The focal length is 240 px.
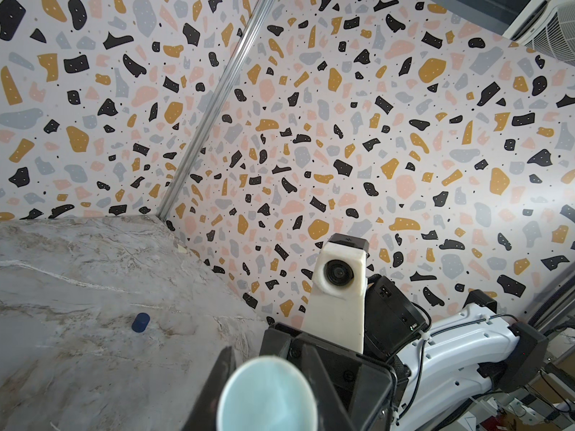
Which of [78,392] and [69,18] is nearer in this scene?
[78,392]

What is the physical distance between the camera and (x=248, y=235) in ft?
2.639

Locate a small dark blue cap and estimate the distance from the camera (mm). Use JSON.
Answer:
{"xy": [140, 322], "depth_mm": 435}

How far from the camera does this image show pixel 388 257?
713mm

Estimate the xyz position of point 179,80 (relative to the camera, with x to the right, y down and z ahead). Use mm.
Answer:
(-293, -339, 650)

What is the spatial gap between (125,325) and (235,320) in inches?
10.69

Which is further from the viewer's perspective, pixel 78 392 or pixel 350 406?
pixel 78 392

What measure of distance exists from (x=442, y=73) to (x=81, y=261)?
96.9 cm

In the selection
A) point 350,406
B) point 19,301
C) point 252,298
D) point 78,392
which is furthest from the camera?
point 252,298

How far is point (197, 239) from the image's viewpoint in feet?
2.788

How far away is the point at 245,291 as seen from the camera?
80.7 cm

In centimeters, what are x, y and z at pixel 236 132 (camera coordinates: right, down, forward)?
(-17.2, -25.5, 80.4)

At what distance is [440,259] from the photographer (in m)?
0.682

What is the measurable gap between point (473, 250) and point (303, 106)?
1.956ft

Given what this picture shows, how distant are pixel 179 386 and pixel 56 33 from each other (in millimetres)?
612

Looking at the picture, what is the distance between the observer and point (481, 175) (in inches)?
25.93

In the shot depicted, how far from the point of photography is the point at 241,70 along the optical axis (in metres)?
0.785

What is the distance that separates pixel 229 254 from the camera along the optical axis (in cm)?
82.2
